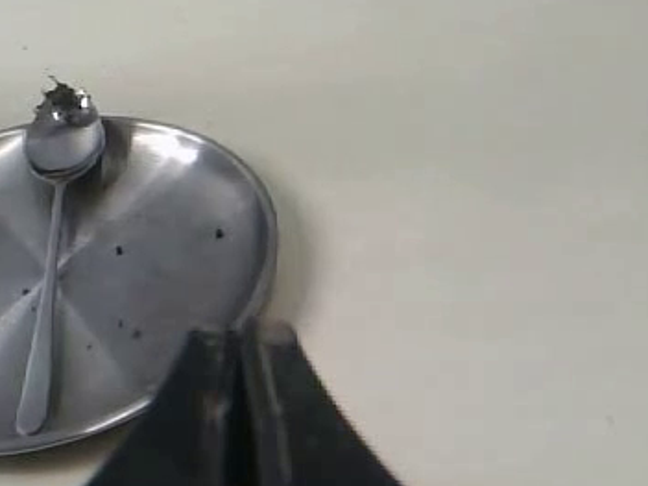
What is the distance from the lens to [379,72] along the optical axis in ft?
1.733

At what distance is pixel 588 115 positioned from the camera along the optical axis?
1.593ft

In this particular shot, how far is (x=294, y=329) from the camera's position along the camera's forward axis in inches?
14.96

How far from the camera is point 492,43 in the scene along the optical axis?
0.548 meters

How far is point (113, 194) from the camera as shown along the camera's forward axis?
43.8 cm

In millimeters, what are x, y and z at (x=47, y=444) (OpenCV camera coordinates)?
(-98, 71, 325)

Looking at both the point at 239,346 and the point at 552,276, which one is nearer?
the point at 239,346

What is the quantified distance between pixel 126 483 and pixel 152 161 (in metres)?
0.380

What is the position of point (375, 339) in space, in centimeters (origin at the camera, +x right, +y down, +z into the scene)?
(2.0, 3.8, 37.5)

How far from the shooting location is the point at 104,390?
1.157 ft

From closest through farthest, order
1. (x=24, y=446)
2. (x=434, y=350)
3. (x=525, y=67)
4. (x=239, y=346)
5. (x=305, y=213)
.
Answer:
(x=239, y=346) → (x=24, y=446) → (x=434, y=350) → (x=305, y=213) → (x=525, y=67)

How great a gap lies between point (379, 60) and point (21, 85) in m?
0.218

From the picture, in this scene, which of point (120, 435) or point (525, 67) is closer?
point (120, 435)

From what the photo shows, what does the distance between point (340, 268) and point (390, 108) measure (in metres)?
0.130

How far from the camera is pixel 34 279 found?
1.312 ft

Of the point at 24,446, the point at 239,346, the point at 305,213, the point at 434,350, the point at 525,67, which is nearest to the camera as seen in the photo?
the point at 239,346

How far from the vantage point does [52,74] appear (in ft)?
1.785

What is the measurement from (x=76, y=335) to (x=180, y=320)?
0.141 feet

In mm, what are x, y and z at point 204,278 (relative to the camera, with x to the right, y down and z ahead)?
(-52, 15, 395)

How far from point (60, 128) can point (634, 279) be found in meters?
0.269

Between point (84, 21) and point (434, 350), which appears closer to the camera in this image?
point (434, 350)

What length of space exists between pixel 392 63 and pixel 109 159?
0.600ft

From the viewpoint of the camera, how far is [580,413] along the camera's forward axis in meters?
0.346
